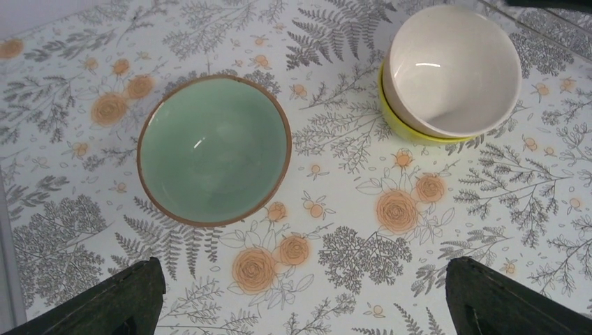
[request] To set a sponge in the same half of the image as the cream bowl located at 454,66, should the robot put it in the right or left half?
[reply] right
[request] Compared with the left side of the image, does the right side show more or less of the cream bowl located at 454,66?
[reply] more
